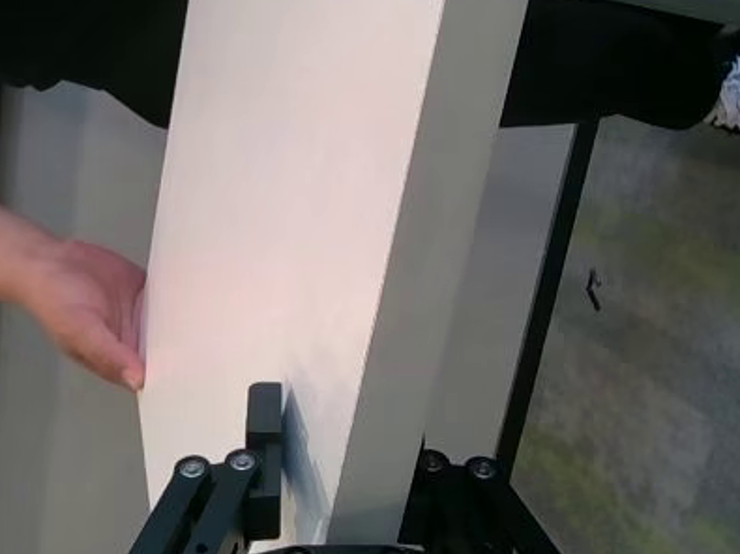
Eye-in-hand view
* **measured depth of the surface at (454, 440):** 1.58m
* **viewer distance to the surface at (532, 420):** 1.51m
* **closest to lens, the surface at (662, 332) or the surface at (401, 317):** the surface at (401, 317)
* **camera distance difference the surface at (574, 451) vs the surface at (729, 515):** 0.31m
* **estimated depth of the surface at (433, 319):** 0.13m
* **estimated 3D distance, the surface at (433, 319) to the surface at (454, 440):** 1.49m
